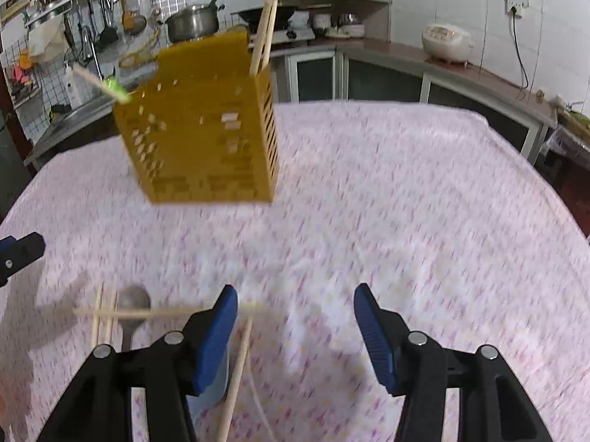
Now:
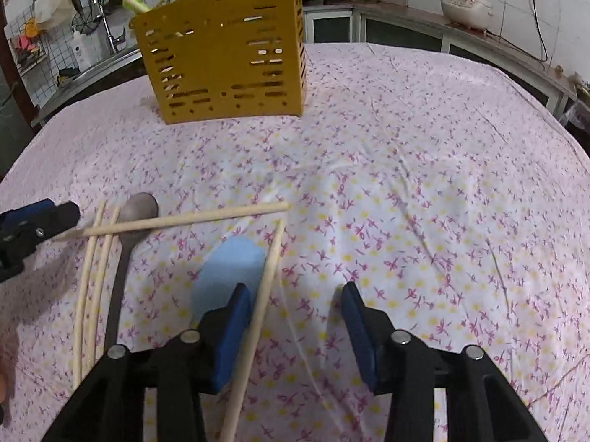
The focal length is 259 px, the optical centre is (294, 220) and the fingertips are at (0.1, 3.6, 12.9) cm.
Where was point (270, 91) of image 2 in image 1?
[241, 183]
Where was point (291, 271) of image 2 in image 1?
[257, 360]
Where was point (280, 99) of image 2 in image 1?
[251, 191]
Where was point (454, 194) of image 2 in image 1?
[404, 286]
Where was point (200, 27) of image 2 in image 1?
[175, 120]
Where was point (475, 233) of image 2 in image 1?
[419, 322]
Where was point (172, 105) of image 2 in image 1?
[156, 188]
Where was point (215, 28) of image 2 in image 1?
[188, 122]
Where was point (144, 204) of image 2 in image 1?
[138, 296]
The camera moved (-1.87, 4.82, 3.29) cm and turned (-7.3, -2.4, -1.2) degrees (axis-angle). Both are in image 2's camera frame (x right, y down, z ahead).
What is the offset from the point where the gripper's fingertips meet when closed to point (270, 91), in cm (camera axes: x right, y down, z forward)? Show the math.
Match in image 1: (241, 183)
Lens distortion: too large to triangulate
Estimated depth ≈ 21.4 cm
Right of the camera ≈ -2.2 cm
Down from the camera ≈ -11.8 cm
Offset = (right, down, depth) − fingertips = (-2.2, -11.8, 21.4) − (0.1, 3.6, 12.9) = (-2.3, -15.4, 8.5) cm
Is that point where the fingertips would close? no
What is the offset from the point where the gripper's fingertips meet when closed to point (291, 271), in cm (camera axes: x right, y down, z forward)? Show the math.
Match in image 1: (257, 360)
Lens distortion: too large to triangulate
Estimated depth ≈ 13.6 cm
Right of the camera = (x − centre x) × depth / focal length = (291 − 294) × 13.6 / 259 = -0.2 cm
Down from the camera = (y − centre y) × depth / focal length = (271 − 220) × 13.6 / 259 = 2.7 cm
Offset = (right, down, depth) − fingertips = (-0.2, 2.7, 13.6) − (0.1, 3.6, 12.9) = (-0.3, -0.9, 0.7) cm
Is that point where the fingertips would close? maybe
